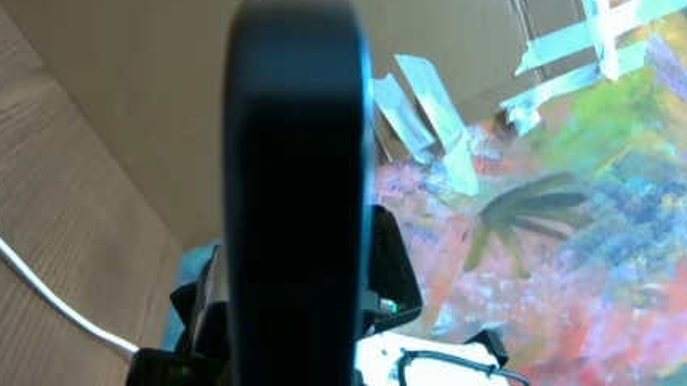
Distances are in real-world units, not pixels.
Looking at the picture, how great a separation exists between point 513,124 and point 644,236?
0.453 m

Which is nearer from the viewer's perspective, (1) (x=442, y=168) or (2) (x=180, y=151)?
(2) (x=180, y=151)

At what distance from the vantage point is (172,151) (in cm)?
93.0

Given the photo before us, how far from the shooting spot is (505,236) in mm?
1145

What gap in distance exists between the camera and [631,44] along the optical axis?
0.963 m

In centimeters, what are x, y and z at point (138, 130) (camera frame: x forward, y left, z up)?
(90.0, 36.7, 11.2)

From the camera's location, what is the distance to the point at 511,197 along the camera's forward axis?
1.097 m

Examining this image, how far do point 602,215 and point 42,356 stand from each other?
108.0 cm

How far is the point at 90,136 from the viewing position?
862mm

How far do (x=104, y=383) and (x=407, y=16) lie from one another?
28.08 inches

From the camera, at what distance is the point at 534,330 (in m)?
1.312

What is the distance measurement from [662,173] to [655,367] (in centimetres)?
62.0

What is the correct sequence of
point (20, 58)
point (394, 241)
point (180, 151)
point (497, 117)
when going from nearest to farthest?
point (394, 241) → point (20, 58) → point (180, 151) → point (497, 117)

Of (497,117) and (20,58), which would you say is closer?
(20,58)

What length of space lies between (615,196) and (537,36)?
0.418m

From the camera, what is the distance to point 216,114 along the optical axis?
0.908 metres

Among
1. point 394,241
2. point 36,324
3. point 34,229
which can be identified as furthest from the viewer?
point 34,229

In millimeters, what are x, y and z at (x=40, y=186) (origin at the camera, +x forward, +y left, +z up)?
(677, 415, 9)

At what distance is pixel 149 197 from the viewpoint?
3.187 feet

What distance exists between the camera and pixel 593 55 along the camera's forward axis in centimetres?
96.2

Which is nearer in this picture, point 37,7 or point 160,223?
point 37,7

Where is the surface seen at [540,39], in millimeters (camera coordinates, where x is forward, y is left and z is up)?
(931, -340, 268)

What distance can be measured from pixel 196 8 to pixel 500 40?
518 millimetres
